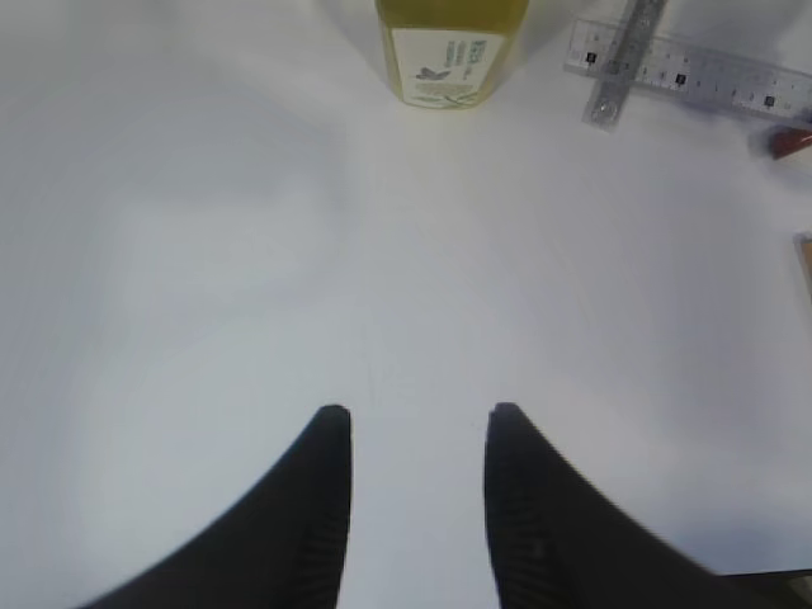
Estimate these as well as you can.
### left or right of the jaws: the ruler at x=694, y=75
The side of the gripper that the ruler at x=694, y=75 is on is the right.

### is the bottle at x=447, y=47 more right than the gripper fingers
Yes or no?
Yes

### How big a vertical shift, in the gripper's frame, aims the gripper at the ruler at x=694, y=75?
In the tool frame, the up-or-down offset from the tool line to the ruler at x=694, y=75 is 5.5 cm up.

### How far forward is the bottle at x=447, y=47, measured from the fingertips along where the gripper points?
The gripper's remaining advance to be level with the bottle at x=447, y=47 is 17.1 cm.

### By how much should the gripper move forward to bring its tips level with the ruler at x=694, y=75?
The approach depth from the fingertips to the ruler at x=694, y=75 is about 27.6 cm.

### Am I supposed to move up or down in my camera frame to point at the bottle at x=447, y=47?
To face the bottle at x=447, y=47 head-on, the arm should shift in its camera frame up.

